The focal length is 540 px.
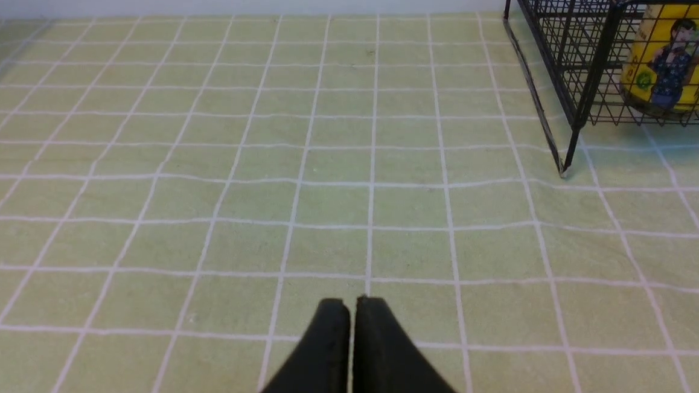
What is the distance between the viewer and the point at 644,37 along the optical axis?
32.8 cm

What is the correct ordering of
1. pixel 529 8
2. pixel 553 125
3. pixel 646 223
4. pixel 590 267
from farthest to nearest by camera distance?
pixel 529 8
pixel 553 125
pixel 646 223
pixel 590 267

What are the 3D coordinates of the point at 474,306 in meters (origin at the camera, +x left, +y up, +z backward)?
(-0.065, -0.058, -0.284)

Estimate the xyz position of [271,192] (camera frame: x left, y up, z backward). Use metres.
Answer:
(0.051, 0.003, -0.355)

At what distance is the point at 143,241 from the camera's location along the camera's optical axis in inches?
12.77

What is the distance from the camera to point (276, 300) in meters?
0.290

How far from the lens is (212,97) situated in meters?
0.443

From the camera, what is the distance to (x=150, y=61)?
49.0cm

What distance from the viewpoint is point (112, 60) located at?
493 millimetres

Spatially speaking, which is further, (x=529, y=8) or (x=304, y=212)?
(x=529, y=8)

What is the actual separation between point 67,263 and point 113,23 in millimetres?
325

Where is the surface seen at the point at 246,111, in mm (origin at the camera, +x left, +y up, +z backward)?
(81, 67, -427)

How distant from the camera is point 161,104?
0.437 m

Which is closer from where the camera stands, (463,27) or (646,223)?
(646,223)

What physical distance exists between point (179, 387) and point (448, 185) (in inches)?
7.94

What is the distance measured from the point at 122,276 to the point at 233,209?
7.6cm

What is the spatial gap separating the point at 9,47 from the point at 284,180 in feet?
1.120

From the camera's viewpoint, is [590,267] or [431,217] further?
[431,217]

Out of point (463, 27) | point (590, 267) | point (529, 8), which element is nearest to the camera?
point (590, 267)

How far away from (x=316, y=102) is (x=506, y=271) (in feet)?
0.691

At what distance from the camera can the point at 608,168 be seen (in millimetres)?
365

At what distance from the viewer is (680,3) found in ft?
0.922

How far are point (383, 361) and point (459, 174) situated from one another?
0.287 m
